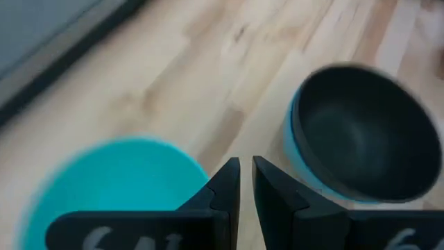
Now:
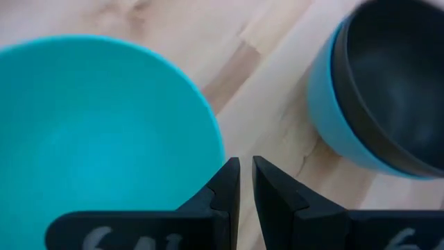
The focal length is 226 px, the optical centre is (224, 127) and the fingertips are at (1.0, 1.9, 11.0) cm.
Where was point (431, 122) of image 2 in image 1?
[382, 156]
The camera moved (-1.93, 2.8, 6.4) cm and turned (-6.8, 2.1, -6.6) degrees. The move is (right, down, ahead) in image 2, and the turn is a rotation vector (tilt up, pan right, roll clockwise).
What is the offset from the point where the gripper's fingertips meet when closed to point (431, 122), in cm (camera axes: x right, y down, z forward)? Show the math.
Same point in image 1: (382, 156)
Lens distortion: small
With the camera's turn undone = (382, 156) rotated by (6.8, -2.1, 6.6) degrees = (365, 146)
Parallax in x = 365 - 431 = -66 px
Pixels from centre = 365 - 224 = 141 px
Depth = (focal length * move right - pixels from centre * move ahead) / parallax = (226 * (-1.93) - 141 * 6.4) / (-66) = (-436.18 - 902.4) / (-66) = -1338.58 / (-66) = 20.3 cm
Right of the camera ~ 18.9 cm
Down from the camera ~ -0.4 cm
From the fingertips = (right, down, depth) - fingertips = (18.9, -0.4, 20.3) - (1.0, 1.9, 11.0) = (17.9, -2.3, 9.3) cm
Between the fingers? no
